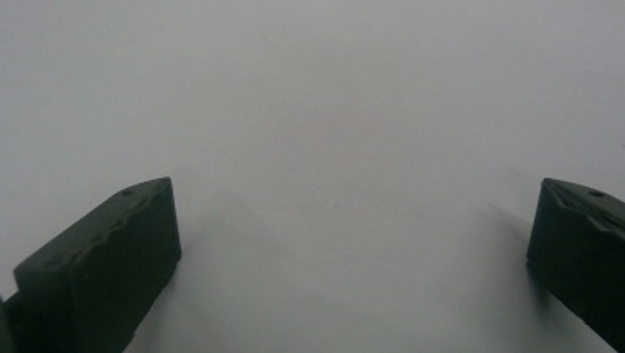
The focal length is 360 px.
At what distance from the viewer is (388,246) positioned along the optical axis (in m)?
0.097

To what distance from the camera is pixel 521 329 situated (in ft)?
0.285

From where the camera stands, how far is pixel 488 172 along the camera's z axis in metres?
0.105

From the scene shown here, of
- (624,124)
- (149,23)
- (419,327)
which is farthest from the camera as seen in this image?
(149,23)

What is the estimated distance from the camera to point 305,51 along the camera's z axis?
12.7 cm

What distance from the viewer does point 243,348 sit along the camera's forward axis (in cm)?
8.7

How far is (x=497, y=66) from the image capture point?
123 mm

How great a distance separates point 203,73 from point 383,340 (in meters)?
0.100

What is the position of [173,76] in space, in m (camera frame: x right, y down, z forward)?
(-0.047, -0.034, 0.123)

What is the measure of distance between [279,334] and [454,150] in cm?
7.2

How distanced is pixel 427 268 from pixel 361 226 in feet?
0.066

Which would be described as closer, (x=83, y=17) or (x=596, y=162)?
(x=596, y=162)

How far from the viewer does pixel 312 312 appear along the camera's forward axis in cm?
9.0

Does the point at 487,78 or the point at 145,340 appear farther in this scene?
the point at 487,78

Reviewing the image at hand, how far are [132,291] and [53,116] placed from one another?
0.265 feet

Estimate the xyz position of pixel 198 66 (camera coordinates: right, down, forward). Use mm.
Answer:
(-39, -38, 125)

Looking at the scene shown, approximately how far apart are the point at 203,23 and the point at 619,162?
146 mm

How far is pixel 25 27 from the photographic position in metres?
0.135

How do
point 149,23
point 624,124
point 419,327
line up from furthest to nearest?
point 149,23 > point 624,124 > point 419,327

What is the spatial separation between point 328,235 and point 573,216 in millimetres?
56

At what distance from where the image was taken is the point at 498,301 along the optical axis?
0.090 m

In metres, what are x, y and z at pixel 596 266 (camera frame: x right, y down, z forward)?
(0.052, 0.016, 0.064)
